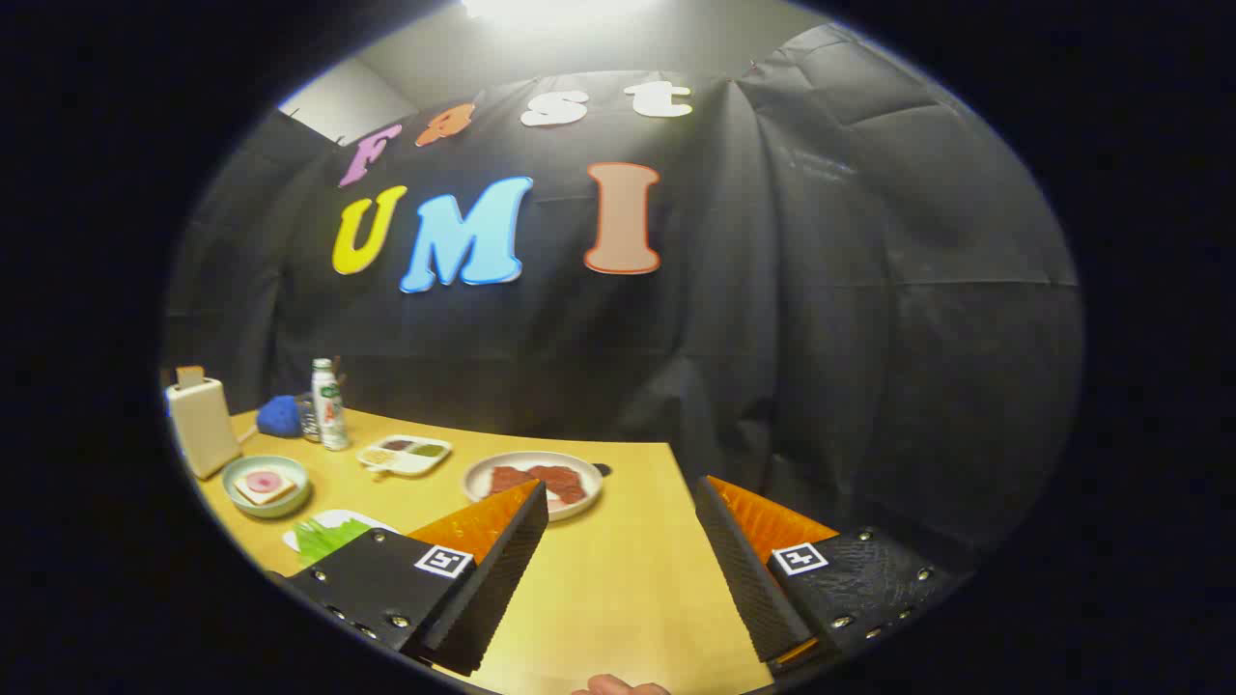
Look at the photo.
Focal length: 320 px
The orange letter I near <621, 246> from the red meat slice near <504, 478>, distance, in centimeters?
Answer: 53.7 cm
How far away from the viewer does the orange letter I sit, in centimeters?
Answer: 61.3 cm
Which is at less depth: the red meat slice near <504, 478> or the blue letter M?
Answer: the red meat slice
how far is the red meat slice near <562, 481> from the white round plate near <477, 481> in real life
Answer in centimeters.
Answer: 13.4 cm
